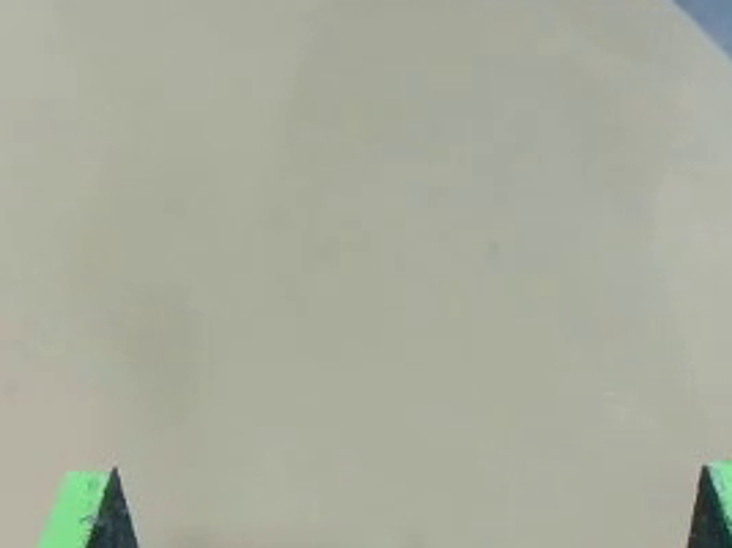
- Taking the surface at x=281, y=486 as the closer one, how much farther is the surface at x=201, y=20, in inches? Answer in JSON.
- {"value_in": 2.8}
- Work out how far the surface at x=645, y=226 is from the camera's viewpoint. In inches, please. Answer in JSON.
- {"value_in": 20.8}
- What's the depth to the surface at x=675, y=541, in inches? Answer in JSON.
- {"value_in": 18.7}
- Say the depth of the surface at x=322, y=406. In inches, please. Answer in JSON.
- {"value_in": 18.7}
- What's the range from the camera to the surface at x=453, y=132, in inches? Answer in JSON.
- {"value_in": 20.9}
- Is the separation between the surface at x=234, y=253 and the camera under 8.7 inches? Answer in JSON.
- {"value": false}
